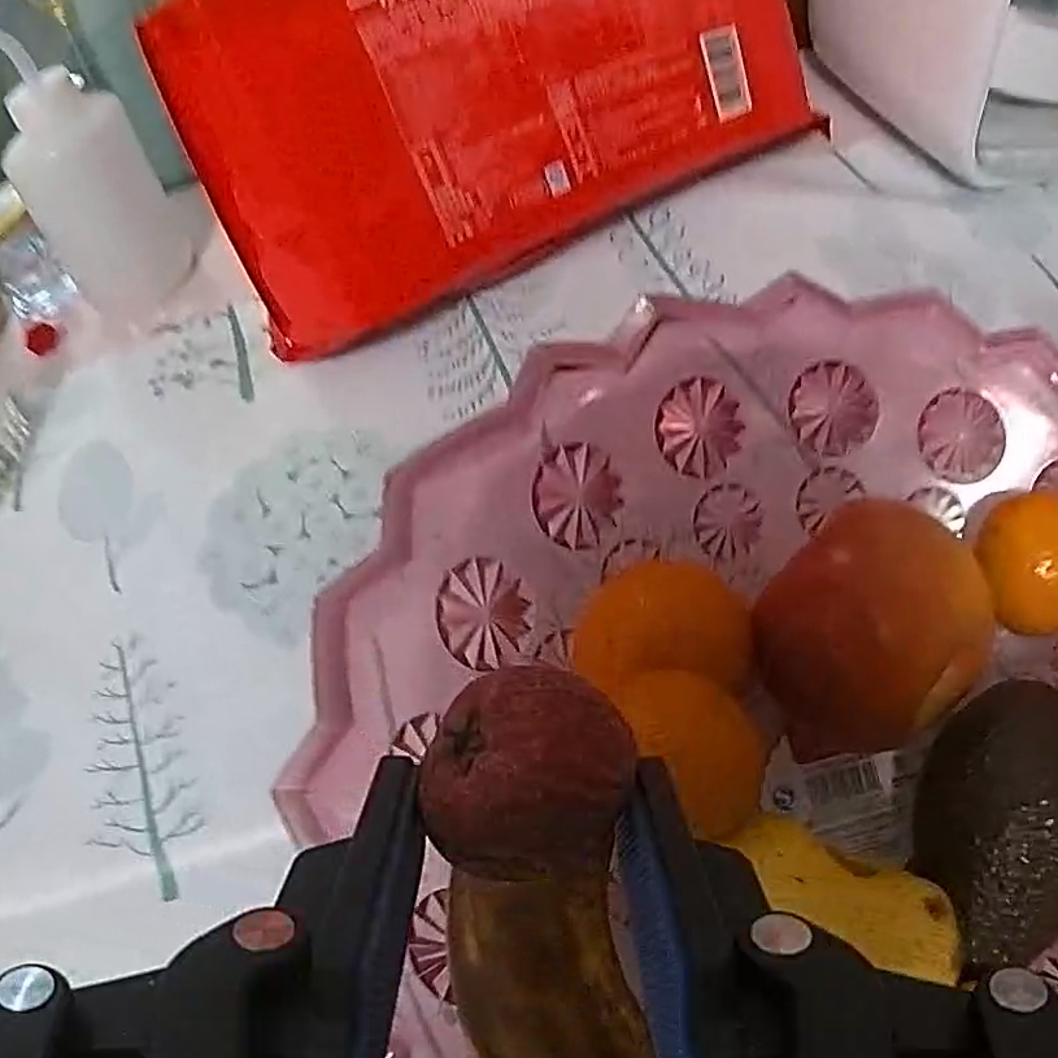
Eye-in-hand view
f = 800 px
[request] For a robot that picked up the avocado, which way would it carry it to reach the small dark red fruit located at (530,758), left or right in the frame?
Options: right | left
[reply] left
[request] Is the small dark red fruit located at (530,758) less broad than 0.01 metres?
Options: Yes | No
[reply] No
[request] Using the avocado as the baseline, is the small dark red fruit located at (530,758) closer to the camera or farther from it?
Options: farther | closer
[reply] closer
